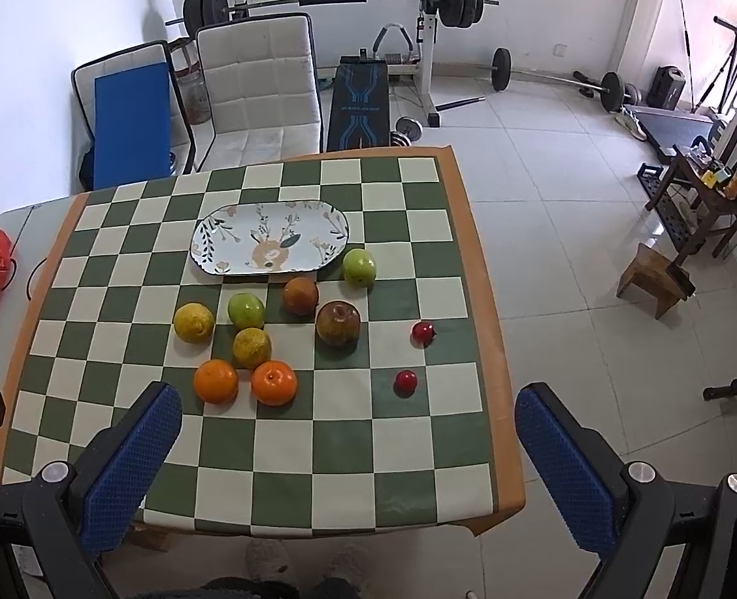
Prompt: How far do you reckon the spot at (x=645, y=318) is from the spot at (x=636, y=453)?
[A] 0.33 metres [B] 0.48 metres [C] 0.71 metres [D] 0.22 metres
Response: [C]

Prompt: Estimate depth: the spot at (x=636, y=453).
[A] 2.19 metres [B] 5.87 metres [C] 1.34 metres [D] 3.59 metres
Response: [C]

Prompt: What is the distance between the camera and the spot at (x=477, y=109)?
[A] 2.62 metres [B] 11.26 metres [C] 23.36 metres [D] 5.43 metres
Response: [A]

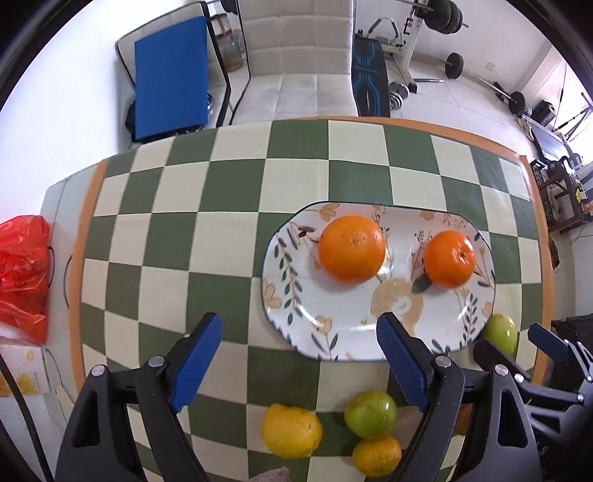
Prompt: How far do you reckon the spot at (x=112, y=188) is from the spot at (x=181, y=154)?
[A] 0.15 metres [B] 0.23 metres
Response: [A]

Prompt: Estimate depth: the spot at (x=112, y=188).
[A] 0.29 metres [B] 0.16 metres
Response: [A]

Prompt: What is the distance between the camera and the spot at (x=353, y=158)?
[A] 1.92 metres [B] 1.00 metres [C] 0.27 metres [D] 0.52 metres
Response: [C]

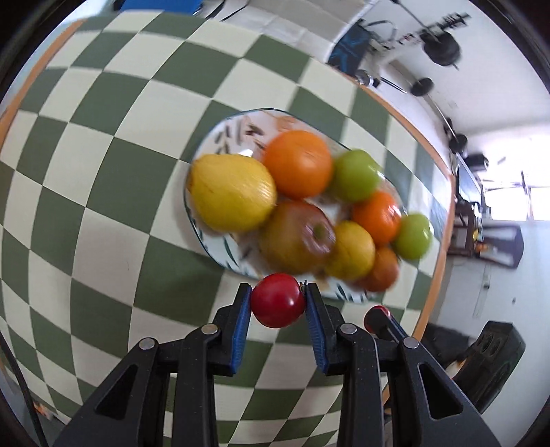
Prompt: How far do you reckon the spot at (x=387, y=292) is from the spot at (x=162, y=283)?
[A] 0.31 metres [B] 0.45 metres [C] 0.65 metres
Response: [A]

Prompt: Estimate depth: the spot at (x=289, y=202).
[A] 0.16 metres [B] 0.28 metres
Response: [A]

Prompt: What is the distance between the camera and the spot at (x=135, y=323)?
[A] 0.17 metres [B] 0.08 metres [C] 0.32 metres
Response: [A]

